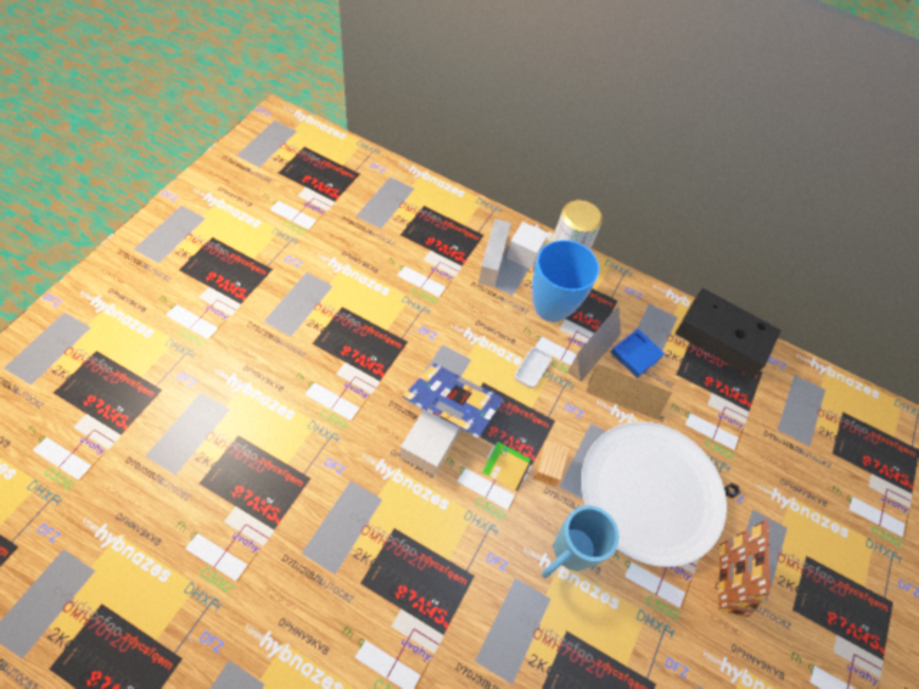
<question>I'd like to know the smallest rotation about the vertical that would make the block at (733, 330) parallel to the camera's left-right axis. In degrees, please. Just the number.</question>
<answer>33</answer>
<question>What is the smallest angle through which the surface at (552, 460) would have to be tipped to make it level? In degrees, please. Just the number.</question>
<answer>0</answer>
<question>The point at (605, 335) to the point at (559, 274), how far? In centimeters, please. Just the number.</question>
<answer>12.9</answer>
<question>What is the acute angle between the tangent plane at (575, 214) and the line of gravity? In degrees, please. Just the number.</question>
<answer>89</answer>
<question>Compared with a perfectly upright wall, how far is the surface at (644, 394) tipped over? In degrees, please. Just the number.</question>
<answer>37</answer>
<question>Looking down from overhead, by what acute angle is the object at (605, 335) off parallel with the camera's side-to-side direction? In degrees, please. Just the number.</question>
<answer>51</answer>
